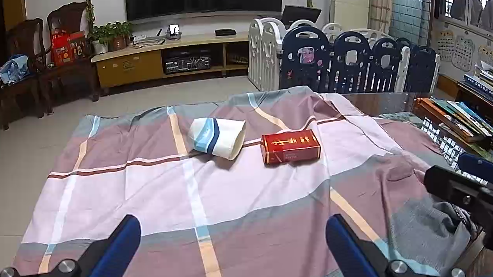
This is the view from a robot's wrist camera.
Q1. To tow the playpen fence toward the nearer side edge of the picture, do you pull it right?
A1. yes

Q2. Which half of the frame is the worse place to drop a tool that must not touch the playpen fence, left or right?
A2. right

